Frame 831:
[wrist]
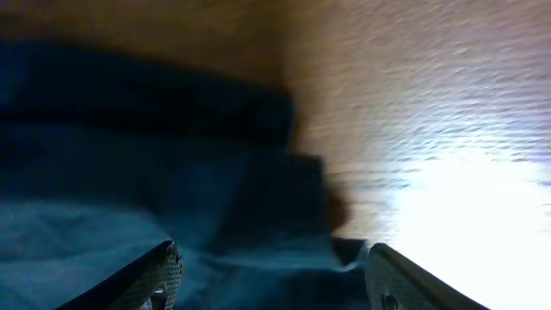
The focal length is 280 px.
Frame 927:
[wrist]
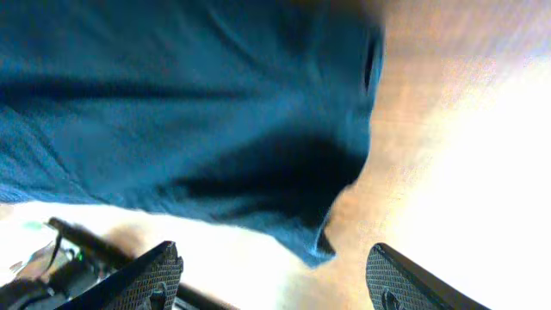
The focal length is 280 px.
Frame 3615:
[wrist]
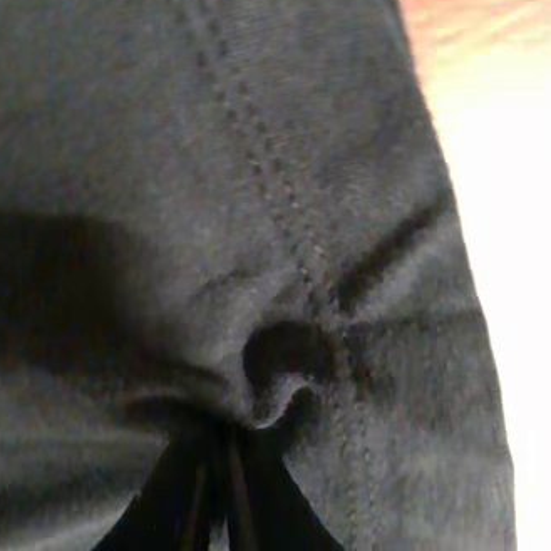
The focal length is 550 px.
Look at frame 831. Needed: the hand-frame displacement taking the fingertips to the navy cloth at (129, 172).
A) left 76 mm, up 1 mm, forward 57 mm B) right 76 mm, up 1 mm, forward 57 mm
A) left 76 mm, up 1 mm, forward 57 mm
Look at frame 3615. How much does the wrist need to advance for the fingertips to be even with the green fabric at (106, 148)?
12 mm
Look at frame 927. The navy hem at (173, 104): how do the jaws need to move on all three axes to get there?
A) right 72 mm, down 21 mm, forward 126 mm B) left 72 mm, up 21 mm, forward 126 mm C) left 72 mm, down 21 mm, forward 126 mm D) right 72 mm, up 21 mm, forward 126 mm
B) left 72 mm, up 21 mm, forward 126 mm
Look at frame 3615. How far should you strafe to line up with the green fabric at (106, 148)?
left 17 mm
